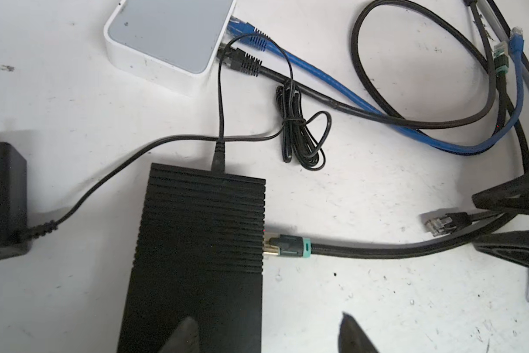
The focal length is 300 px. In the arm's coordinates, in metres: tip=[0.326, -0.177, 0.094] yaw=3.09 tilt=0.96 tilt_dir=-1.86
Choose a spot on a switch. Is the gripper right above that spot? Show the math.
Switch: at (198, 245)
Where the gripper would land: (226, 326)
Offset right in the picture: about -0.017 m
Offset up in the picture: about 0.035 m
Picture right, in the arm's axes = (cos(yaw), sin(yaw)) = (cos(3.09), sin(3.09)) = (-0.999, 0.052)
Picture up, in the arm's axes = (-sin(yaw), cos(yaw)) = (-0.052, -0.999)
Move = offset right * picture right + offset up * picture up = -0.017 * (-0.999, 0.052) + 0.035 * (-0.052, -0.999) = (0.015, -0.036) m
Goal = tip + move = (0.326, -0.177) + (0.015, -0.036) = (0.341, -0.213) m
Distance to move = sqrt(0.015^2 + (-0.036)^2) = 0.039 m
Lined up (within 0.02 m)? 0.039 >= 0.02, so no
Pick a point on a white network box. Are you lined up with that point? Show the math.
White network box: at (174, 11)
Where the gripper would land: (226, 326)
Offset right in the picture: about -0.048 m
Offset up in the picture: about 0.186 m
Picture right, in the arm's axes = (cos(yaw), sin(yaw)) = (cos(3.09), sin(3.09)) = (-0.999, 0.052)
Picture up, in the arm's axes = (-sin(yaw), cos(yaw)) = (-0.052, -0.999)
Move = offset right * picture right + offset up * picture up = -0.048 * (-0.999, 0.052) + 0.186 * (-0.052, -0.999) = (0.038, -0.188) m
Goal = tip + move = (0.326, -0.177) + (0.038, -0.188) = (0.364, -0.365) m
Distance to move = sqrt(0.038^2 + (-0.188)^2) = 0.192 m
Lined up (within 0.02 m)? 0.192 >= 0.02, so no
